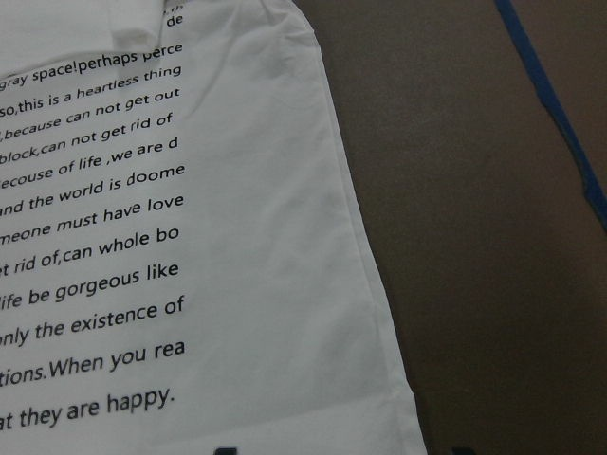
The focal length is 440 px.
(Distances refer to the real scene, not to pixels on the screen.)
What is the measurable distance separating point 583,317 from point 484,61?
0.164 meters

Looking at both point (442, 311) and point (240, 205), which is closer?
point (442, 311)

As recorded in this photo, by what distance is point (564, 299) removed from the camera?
20.7 centimetres

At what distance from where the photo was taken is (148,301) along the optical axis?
0.244m

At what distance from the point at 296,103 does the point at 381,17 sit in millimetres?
93

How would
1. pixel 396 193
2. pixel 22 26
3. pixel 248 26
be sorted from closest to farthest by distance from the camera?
pixel 396 193 < pixel 248 26 < pixel 22 26

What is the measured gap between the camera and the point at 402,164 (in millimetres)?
254

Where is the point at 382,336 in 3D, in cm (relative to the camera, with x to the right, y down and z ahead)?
(3.8, 5.3, 21.3)

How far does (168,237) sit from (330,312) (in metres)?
0.108

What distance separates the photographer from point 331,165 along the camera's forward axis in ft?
0.854

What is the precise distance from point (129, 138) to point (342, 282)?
0.592 ft

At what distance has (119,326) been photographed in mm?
241

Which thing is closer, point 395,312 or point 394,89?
point 395,312

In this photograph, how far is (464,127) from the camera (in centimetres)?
25.8

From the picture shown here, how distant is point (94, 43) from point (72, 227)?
15.9cm

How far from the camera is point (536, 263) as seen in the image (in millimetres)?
217

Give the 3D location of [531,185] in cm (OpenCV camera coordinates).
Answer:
(12.1, -2.2, 23.5)

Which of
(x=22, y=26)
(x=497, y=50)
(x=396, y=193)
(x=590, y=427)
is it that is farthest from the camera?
(x=22, y=26)

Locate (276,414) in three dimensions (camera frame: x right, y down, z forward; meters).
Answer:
(-0.013, 0.089, 0.206)

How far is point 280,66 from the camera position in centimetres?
30.1

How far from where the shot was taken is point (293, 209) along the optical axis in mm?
252

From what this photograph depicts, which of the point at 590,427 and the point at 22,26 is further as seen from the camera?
the point at 22,26

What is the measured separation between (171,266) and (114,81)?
165 mm
